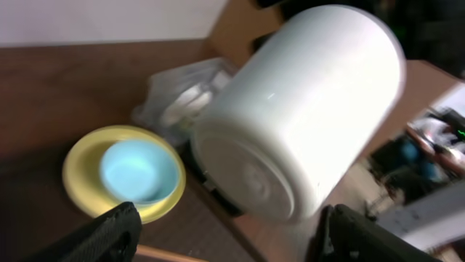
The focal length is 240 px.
Which side of the frame, right or left, is free of the yellow plate @ column 88, row 193?
Answer:
Right
Should a person facing the camera turn right to look at the yellow plate @ column 88, row 193?
Answer:
Yes
